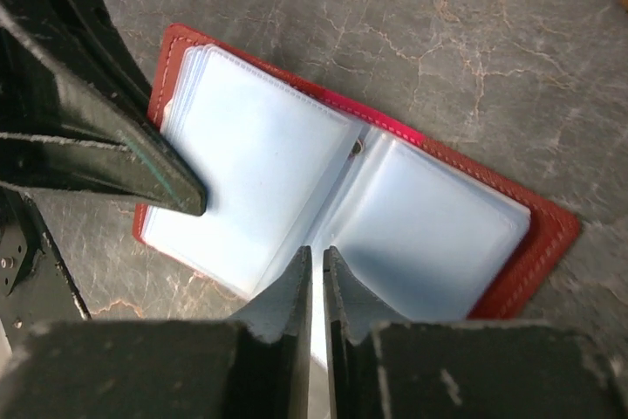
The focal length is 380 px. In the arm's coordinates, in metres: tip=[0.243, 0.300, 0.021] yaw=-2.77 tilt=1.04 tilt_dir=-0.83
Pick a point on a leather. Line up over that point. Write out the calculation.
Leather: pixel (556, 226)
Where the gripper would land: (338, 250)
Error right in the image ~ 0.081 m
Error up in the image ~ 0.010 m
Image right, in the arm's axes = (cos(yaw), sin(yaw)) = (cos(-2.77), sin(-2.77)) = (-0.932, -0.363)
Image up, in the arm's axes = (-sin(yaw), cos(yaw)) = (0.363, -0.932)
Move = error right * image right + error up * image up = 0.081 * (-0.932, -0.363) + 0.010 * (0.363, -0.932) = (-0.072, -0.039) m
Target = tip + move = (0.243, 0.300) + (-0.072, -0.039) = (0.171, 0.261) m
Length of the move = sqrt((-0.072)**2 + (-0.039)**2) = 0.082 m
Lined up already (within 0.02 m)? 0.082 >= 0.02, so no
